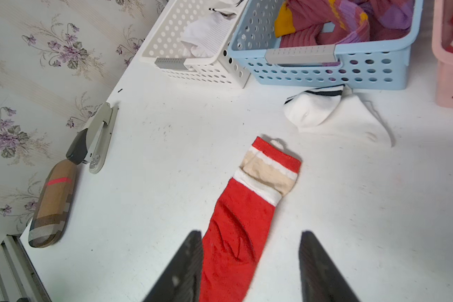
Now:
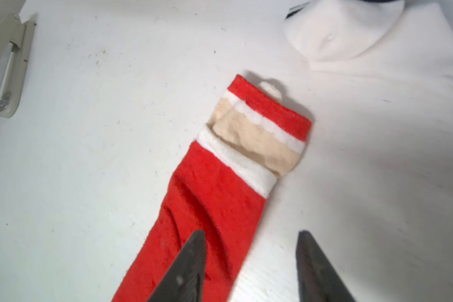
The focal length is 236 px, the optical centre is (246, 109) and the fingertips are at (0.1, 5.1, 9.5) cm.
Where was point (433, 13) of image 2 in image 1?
[356, 100]
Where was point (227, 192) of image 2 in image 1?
[252, 207]
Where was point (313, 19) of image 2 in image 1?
[297, 105]
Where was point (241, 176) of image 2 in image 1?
[260, 195]
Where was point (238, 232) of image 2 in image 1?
[259, 231]
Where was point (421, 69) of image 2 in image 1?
[354, 129]
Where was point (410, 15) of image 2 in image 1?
[345, 102]
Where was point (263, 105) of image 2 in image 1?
[273, 153]
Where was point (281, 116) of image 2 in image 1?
[283, 159]
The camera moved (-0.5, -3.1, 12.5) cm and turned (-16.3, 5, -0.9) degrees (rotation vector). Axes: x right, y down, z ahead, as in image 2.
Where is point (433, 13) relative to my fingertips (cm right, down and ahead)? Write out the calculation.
Same point in image 1: (356, 100)
Lens distortion: small
Corrected for the turn = (356, 100) rotated by (16.3, -5, 0.9) degrees = (337, 33)
Parallax in x = 337 - 433 = -96 px
Pixels from centre = 337 - 246 = 91 px
Depth = (focal length * move right - pixels from centre * move ahead) / parallax = (236 * (-0.5) - 91 * 12.5) / (-96) = (-118 - 1137.5) / (-96) = -1255.5 / (-96) = 13.1 cm
Right of the camera: about 10.4 cm
Down from the camera: about -5.0 cm
From the fingertips = (right, down, depth) - fingertips = (10.4, -5.0, 13.1) - (0.1, 5.1, 9.5) = (10.3, -10.1, 3.6) cm
Would the fingertips close on that exact spot? no
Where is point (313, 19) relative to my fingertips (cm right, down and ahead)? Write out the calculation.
Same point in image 1: (297, 105)
Lens distortion: small
Corrected for the turn = (297, 105) rotated by (16.3, -5, 0.9) degrees = (278, 37)
Parallax in x = 278 - 313 = -35 px
Pixels from centre = 278 - 246 = 32 px
Depth = (focal length * move right - pixels from centre * move ahead) / parallax = (236 * (-0.5) - 32 * 12.5) / (-35) = (-118 - 400) / (-35) = -518 / (-35) = 14.8 cm
Right of the camera: about 4.2 cm
Down from the camera: about -5.3 cm
From the fingertips = (right, down, depth) - fingertips = (4.2, -5.3, 14.8) - (0.1, 5.1, 9.5) = (4.1, -10.4, 5.3) cm
Would the fingertips close on that exact spot? no
